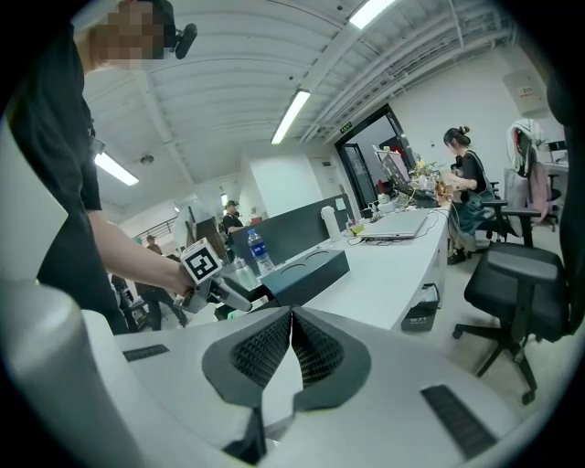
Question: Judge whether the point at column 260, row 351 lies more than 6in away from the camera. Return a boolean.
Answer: false

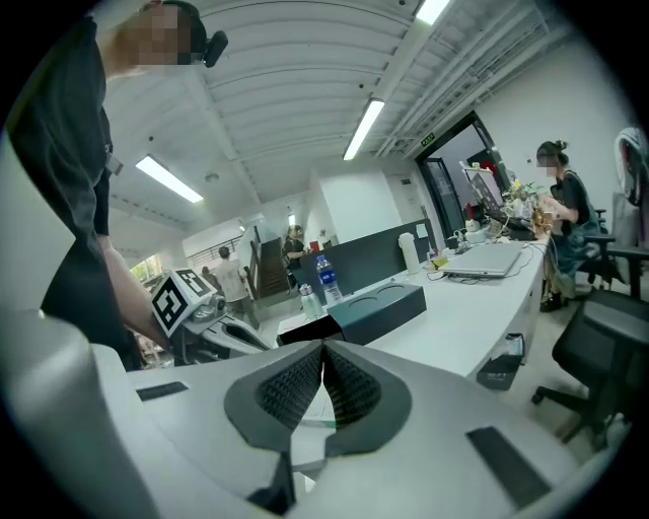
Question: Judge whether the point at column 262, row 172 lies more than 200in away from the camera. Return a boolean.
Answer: false

